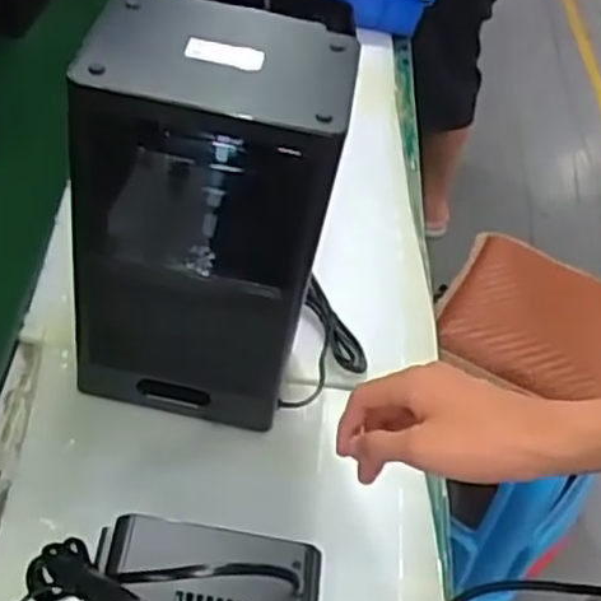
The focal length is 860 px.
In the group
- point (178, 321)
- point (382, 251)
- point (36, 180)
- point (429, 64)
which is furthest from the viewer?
point (429, 64)

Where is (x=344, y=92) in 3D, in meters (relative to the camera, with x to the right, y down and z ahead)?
(0.030, -0.144, 0.595)

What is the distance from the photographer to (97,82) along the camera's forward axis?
0.572 m

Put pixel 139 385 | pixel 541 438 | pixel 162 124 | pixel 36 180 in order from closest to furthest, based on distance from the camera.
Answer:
1. pixel 541 438
2. pixel 162 124
3. pixel 139 385
4. pixel 36 180

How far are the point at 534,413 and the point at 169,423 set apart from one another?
16.66 inches

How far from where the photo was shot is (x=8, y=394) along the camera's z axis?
32.35 inches

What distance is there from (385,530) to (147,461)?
0.227 metres

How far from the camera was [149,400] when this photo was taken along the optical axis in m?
0.817

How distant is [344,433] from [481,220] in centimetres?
186.6

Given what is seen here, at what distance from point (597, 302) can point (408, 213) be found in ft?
1.414

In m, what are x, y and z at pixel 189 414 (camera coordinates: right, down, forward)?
(-0.107, 0.109, 0.818)

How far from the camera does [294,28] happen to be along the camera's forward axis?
2.136 feet

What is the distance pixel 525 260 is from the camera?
1375 mm

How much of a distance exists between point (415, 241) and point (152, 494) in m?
0.451

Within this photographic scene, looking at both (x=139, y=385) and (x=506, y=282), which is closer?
(x=139, y=385)

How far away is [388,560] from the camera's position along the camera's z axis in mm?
757

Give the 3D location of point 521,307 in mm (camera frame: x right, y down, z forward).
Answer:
(327, 10, 1293)

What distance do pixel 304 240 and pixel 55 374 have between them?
1.064ft

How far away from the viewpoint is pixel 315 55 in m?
0.631

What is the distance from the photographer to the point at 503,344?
123.8 centimetres

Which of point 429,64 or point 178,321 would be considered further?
point 429,64

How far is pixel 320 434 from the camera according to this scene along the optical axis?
827 millimetres

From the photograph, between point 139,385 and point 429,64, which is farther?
point 429,64
